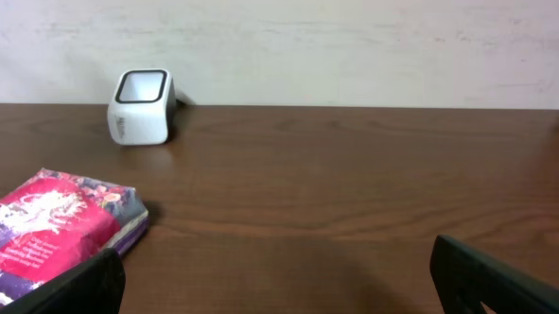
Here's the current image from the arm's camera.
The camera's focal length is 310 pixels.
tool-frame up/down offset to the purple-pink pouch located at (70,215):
down by 82 millimeters
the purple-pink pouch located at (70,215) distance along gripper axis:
144 millimeters
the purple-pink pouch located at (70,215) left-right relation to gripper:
left
